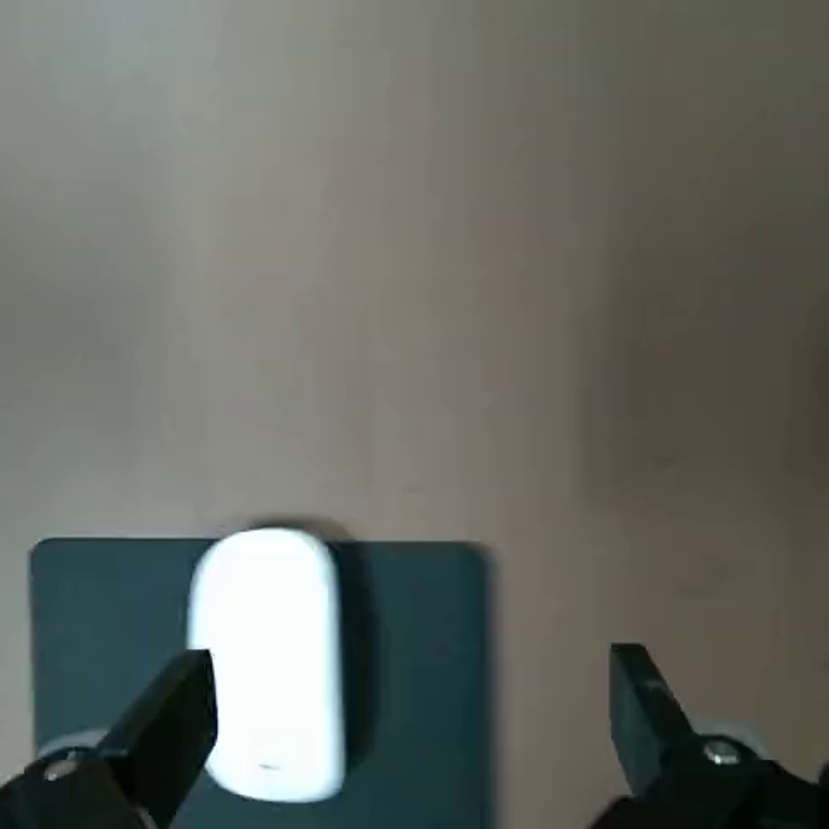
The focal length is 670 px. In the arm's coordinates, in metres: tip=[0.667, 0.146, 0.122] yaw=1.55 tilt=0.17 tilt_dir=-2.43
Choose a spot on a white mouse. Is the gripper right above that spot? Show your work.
White mouse: pixel (263, 605)
Where the gripper would land: (467, 553)
Error right in the image ≈ -0.081 m
Error up in the image ≈ -0.020 m
Image right, in the arm's axes = (cos(yaw), sin(yaw)) = (cos(1.55), sin(1.55)) = (0.021, 1.000)
Image up, in the arm's axes = (-sin(yaw), cos(yaw)) = (-1.000, 0.021)
Move = error right × image right + error up × image up = -0.081 × (0.021, 1.000) + (-0.020) × (-1.000, 0.021) = (0.018, -0.081) m
New position = tip + move = (0.667, 0.146) + (0.018, -0.081) = (0.685, 0.065) m
Length of the move = √(0.018² + (-0.081)²) = 0.083 m
Lined up (within 0.02 m)? 0.083 ≥ 0.02, so no
